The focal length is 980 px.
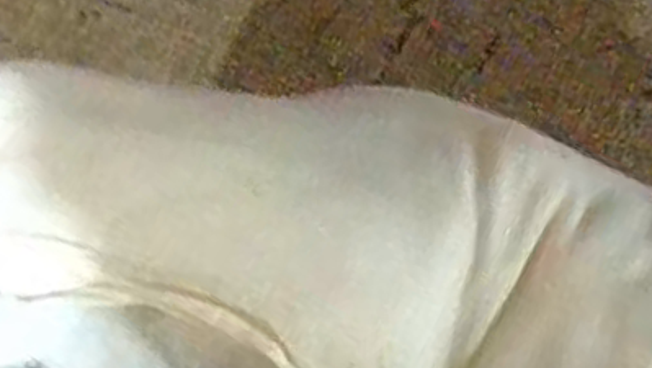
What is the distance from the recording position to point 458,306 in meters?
0.279

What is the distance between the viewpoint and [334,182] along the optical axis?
265 mm

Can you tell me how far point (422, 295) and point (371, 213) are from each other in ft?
0.087

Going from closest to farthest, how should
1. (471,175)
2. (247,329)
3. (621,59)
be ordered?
(247,329)
(471,175)
(621,59)

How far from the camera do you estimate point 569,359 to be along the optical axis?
10.64 inches

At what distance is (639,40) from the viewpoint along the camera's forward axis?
883mm

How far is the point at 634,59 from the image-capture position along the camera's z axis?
2.863 ft

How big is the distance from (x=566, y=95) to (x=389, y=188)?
62.9 centimetres

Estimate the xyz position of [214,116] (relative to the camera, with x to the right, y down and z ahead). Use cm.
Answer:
(-3.0, -1.8, 26.4)

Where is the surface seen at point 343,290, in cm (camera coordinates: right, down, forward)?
(0.5, 2.8, 26.0)

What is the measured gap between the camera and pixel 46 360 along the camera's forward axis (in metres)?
0.280

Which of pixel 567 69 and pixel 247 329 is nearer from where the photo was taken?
pixel 247 329

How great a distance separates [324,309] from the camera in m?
0.259

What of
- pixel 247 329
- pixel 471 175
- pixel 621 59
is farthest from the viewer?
pixel 621 59

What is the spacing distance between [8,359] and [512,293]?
0.144m

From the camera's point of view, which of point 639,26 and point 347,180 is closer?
point 347,180

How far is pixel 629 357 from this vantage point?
269 mm

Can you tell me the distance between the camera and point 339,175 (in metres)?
0.266

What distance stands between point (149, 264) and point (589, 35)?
0.710 metres

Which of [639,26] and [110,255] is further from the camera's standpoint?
[639,26]

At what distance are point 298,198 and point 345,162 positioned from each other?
0.060 feet

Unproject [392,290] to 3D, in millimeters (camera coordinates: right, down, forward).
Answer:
(18, 29, 265)
